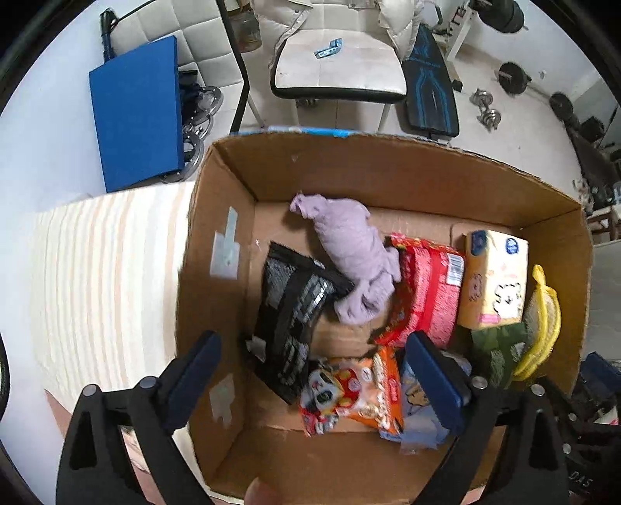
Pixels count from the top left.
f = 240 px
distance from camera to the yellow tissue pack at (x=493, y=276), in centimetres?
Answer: 16.3
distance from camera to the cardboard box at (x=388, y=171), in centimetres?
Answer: 15.6
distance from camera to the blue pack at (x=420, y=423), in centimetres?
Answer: 16.1
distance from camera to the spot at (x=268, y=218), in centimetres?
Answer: 22.5
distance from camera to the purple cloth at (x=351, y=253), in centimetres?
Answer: 17.8
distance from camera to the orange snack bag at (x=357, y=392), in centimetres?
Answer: 16.3
